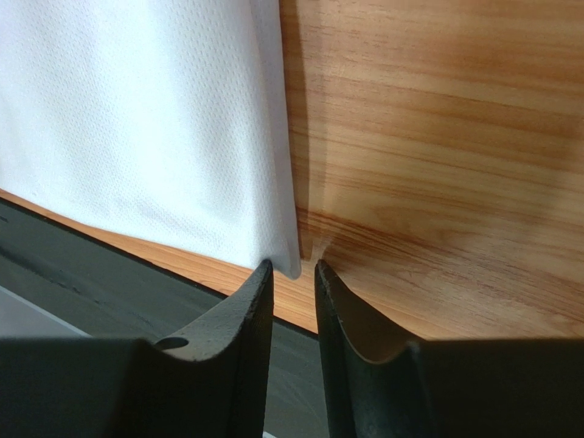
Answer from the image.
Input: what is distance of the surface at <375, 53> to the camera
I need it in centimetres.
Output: 9.6 cm.
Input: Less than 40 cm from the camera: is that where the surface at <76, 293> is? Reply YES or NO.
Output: YES.
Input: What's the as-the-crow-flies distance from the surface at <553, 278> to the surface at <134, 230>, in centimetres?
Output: 16.3 cm.
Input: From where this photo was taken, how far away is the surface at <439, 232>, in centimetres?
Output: 11.7 cm.
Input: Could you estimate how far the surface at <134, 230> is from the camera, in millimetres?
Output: 180 mm.
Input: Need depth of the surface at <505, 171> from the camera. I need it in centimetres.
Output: 9.8 cm.
